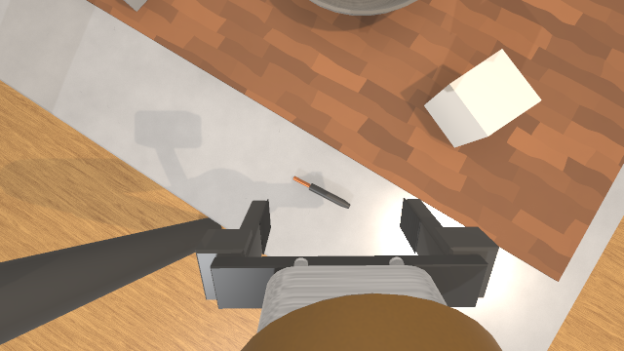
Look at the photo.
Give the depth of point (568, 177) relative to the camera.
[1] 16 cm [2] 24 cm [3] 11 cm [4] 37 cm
2
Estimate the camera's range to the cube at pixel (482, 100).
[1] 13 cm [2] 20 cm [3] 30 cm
2
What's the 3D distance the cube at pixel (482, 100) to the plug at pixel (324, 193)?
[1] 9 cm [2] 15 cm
2
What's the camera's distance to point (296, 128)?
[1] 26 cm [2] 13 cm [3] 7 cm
1
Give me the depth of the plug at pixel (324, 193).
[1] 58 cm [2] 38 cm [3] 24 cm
3
